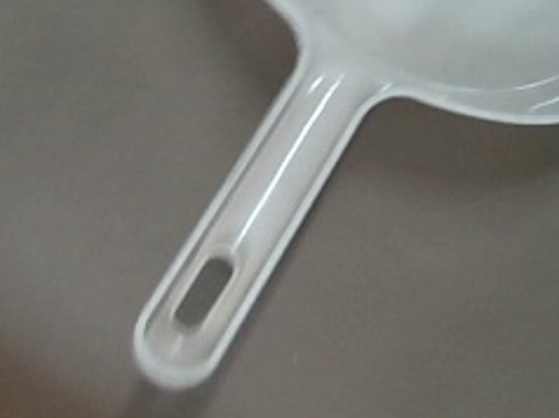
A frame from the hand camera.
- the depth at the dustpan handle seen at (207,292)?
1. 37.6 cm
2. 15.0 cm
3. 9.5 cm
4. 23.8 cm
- 1. 37.6 cm
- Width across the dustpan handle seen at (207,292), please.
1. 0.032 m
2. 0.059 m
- 1. 0.032 m
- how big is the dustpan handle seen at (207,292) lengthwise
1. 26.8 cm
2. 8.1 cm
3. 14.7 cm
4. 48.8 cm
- 3. 14.7 cm
